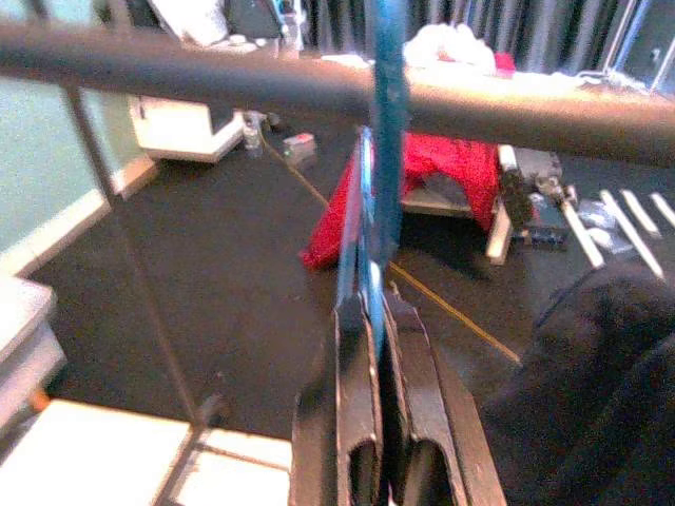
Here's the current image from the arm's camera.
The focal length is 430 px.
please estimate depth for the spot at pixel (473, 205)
44.9 inches
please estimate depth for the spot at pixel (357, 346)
3.1 inches
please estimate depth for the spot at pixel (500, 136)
4.6 inches
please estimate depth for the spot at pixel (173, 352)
27.8 inches
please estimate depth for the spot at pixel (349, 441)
2.5 inches
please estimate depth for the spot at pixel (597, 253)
56.6 inches
